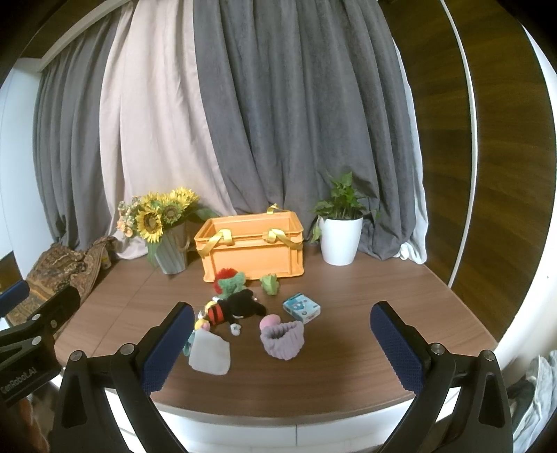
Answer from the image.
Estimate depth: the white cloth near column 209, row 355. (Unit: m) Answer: ~0.334 m
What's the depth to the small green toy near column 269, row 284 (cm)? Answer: ~51.3 cm
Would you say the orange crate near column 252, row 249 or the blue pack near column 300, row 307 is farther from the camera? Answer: The orange crate
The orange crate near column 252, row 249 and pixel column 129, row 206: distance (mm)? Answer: ~400 mm
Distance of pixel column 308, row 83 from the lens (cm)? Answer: ~58.7 cm
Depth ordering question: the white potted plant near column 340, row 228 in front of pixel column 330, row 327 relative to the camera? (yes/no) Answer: No
